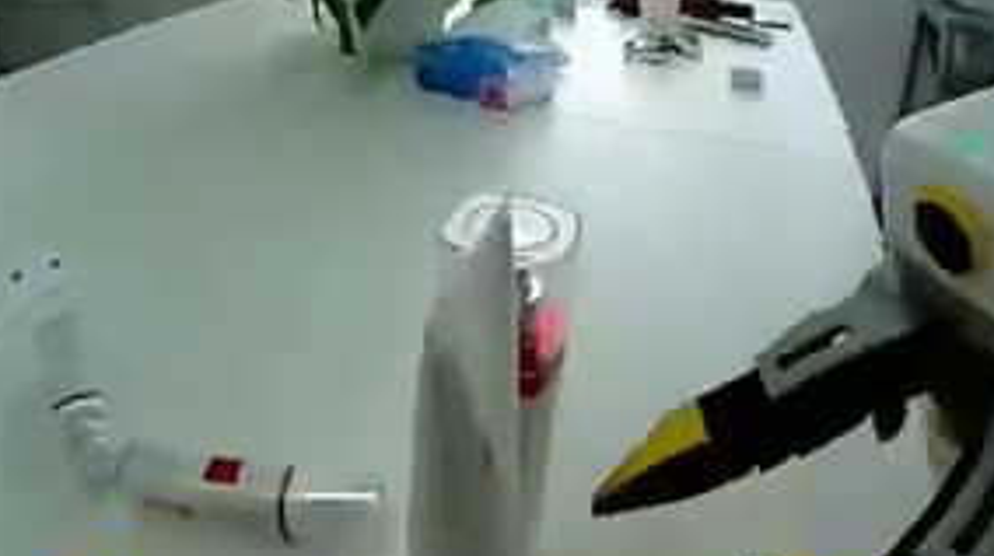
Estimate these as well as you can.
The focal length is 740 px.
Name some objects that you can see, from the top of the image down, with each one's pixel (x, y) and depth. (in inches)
1. blue plastic packet: [495, 75]; 31.4 in
2. clear plastic cup: [544, 236]; 8.5 in

